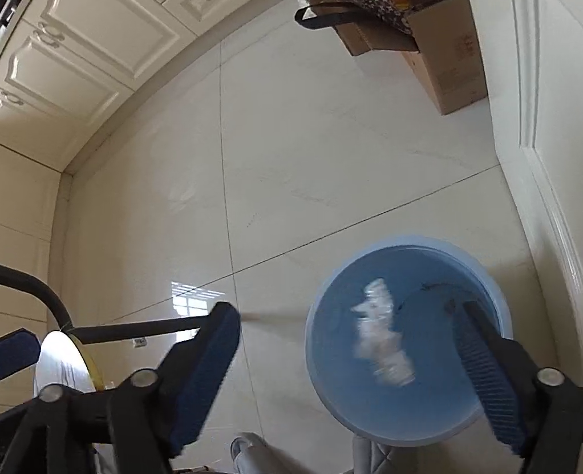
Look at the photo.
Under 0.2 m from the camera, the spot at pixel column 562, row 213?
nope
Estimate depth: the spot at pixel column 490, row 352. Measure in m. Round it. Number only.
0.09
Can you tell me which is farther away, the spot at pixel column 157, row 82 or the spot at pixel column 88, row 55?
spot at pixel column 157, row 82
How far from the camera would you say the spot at pixel column 128, row 211 is? Measure in m. Round it. Number only.
1.35
